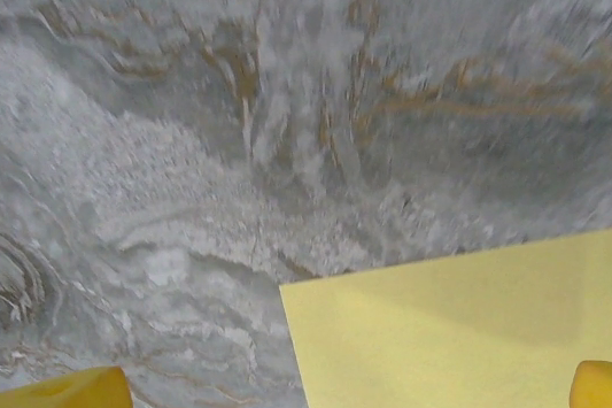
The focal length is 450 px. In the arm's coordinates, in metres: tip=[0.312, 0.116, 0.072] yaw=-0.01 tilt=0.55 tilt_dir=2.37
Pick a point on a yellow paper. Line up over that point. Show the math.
Yellow paper: at (439, 364)
Where the gripper would land: (422, 313)
Offset right in the picture ≈ 0.005 m
Offset up in the picture ≈ -0.017 m
Picture right, in the arm's axes = (cos(yaw), sin(yaw)) = (cos(-0.01), sin(-0.01)) = (1.000, -0.010)
Picture up, in the arm's axes = (-sin(yaw), cos(yaw)) = (0.010, 1.000)
Move = offset right * picture right + offset up * picture up = 0.005 * (1.000, -0.010) + (-0.017) * (0.010, 1.000) = (0.005, -0.017) m
Goal = tip + move = (0.312, 0.116) + (0.005, -0.017) = (0.317, 0.099) m
Length of the move = sqrt(0.005^2 + (-0.017)^2) = 0.018 m
Lined up already (within 0.02 m)? 0.018 < 0.02, so yes
